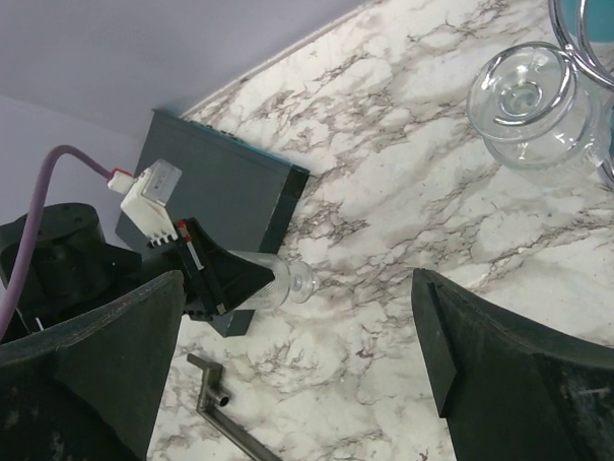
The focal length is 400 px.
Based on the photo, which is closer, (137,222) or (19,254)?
(19,254)

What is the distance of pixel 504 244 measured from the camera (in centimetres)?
42.7

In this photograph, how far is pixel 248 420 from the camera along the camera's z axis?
62.8cm

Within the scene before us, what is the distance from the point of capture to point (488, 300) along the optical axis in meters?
0.430

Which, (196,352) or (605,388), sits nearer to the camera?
(605,388)

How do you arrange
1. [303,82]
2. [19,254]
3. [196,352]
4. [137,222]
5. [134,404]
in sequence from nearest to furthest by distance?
[134,404] → [19,254] → [137,222] → [303,82] → [196,352]

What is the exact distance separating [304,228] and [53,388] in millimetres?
535

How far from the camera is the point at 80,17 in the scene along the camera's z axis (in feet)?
1.975

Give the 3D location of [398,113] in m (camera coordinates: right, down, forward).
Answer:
(0.123, -0.158, 0.533)

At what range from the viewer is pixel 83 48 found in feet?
2.185

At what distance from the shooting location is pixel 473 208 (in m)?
0.453

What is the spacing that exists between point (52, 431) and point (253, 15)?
663 millimetres

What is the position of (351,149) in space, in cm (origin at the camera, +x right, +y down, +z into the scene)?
(6.4, -11.6, 57.2)

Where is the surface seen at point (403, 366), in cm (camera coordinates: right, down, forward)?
(11.7, 16.5, 48.1)

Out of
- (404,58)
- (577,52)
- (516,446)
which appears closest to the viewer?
(516,446)

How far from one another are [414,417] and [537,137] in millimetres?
372

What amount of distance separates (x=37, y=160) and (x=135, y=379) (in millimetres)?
859

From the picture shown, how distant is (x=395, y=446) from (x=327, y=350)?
14.5 centimetres

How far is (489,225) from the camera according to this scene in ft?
1.442

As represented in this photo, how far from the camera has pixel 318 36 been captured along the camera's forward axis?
64.7cm

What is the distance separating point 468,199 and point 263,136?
1.236ft

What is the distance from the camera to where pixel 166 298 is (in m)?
0.132

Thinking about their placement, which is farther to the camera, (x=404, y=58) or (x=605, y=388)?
(x=404, y=58)
